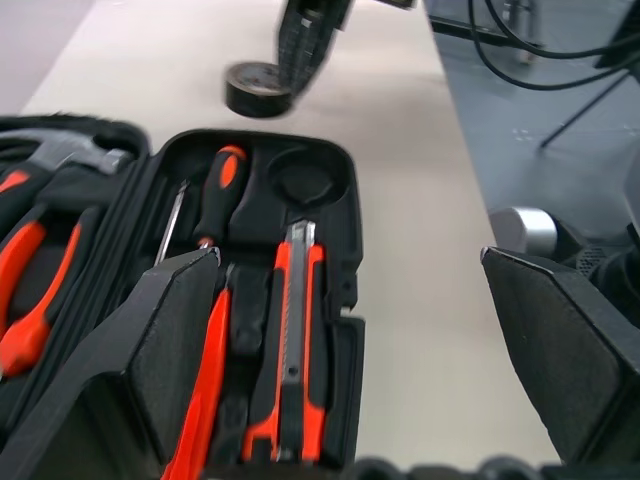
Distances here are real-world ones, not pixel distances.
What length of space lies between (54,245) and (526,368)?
10.47 inches

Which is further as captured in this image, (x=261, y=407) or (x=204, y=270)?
(x=261, y=407)

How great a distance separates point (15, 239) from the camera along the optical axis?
23.4 centimetres

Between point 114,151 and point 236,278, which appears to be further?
point 114,151

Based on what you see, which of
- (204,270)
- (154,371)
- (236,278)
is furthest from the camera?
(236,278)

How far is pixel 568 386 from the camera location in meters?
0.069

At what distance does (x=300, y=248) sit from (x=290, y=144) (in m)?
0.092

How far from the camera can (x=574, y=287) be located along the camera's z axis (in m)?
0.073

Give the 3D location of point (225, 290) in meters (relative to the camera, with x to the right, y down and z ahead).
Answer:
(-0.056, 0.029, 0.232)

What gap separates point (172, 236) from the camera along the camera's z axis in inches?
9.88

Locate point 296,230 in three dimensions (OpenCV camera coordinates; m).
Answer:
(-0.016, -0.007, 0.258)

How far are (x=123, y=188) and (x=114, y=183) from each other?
0.011 meters

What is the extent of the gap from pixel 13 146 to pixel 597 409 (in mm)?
367

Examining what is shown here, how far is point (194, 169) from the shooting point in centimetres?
29.1

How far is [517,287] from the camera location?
0.087m

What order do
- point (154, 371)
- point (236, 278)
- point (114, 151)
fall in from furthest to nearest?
point (114, 151)
point (236, 278)
point (154, 371)

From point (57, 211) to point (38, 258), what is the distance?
0.114 feet

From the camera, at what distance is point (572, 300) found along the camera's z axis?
0.069 meters

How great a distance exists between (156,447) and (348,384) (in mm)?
151

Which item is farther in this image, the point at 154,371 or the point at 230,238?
the point at 230,238

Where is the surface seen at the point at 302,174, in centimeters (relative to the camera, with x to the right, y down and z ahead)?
(-1.4, -4.9, 28.9)

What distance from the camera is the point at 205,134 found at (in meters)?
0.296

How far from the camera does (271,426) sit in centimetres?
18.9
